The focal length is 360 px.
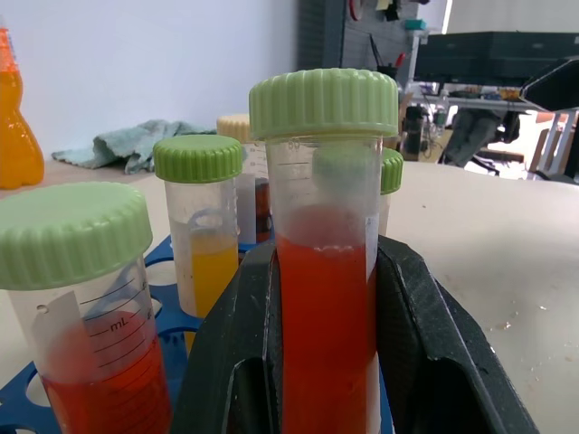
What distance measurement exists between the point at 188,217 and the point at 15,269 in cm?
7.3

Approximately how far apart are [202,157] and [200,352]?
0.08m

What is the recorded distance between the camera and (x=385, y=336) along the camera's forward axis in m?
0.08

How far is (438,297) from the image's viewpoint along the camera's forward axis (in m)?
0.07

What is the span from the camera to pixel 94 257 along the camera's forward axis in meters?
0.07

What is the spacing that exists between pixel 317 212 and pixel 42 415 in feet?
0.36

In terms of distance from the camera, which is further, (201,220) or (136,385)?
(201,220)

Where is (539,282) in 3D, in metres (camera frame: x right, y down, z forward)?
(0.190, 0.050, 0.269)

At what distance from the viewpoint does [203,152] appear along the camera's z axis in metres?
0.13

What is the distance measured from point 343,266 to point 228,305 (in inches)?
1.00

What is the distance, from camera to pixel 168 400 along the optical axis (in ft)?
0.36

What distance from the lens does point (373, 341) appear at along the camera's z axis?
8.2cm

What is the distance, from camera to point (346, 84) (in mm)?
70

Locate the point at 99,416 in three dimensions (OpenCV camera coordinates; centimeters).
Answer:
(-4.9, 5.1, 8.9)

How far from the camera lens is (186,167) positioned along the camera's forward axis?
0.13 metres

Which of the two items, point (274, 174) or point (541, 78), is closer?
point (274, 174)

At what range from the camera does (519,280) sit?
0.27 metres

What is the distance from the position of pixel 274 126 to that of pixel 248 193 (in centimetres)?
13.3

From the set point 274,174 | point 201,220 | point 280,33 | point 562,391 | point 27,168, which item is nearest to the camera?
point 274,174

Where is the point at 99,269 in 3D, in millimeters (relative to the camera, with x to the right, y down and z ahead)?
(-39, 11, 72)

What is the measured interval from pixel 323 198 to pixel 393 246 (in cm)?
2.2

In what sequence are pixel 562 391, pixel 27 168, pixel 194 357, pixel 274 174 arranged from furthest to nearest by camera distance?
pixel 27 168, pixel 562 391, pixel 274 174, pixel 194 357
